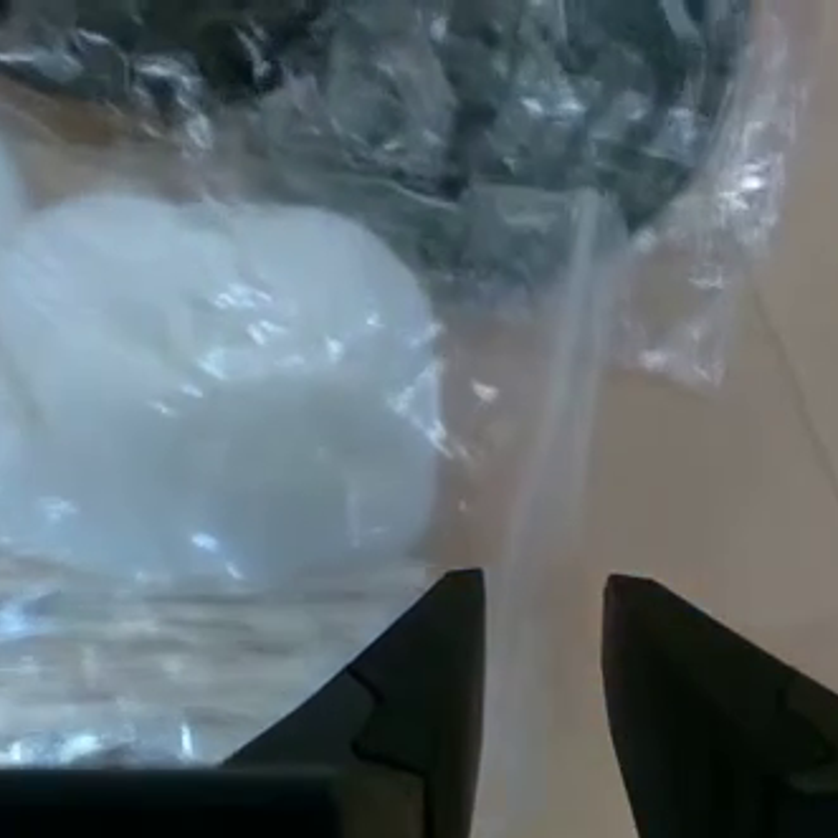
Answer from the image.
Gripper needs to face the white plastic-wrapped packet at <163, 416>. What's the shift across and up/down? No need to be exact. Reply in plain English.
Aligning the claw with the white plastic-wrapped packet at <163, 416> in the gripper frame takes 5 cm to the left and 3 cm up.

